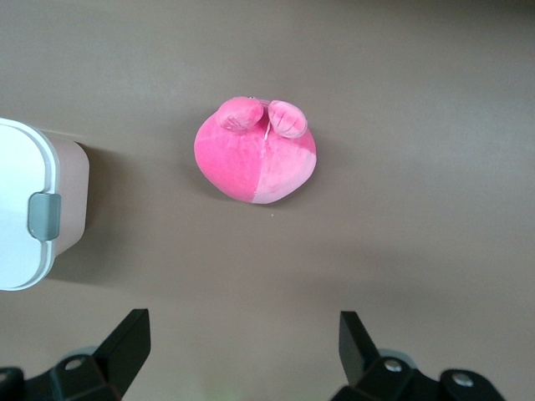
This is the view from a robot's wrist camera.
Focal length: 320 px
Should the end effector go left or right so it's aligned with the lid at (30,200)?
Left
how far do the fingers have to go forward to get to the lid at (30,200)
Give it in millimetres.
Approximately 269 millimetres
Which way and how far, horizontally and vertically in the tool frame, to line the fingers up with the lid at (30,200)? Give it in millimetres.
Left 303 millimetres, then up 31 millimetres
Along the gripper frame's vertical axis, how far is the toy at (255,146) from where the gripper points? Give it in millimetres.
Up 102 millimetres
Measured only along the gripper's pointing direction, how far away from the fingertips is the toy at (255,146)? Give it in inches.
Approximately 11.2 inches
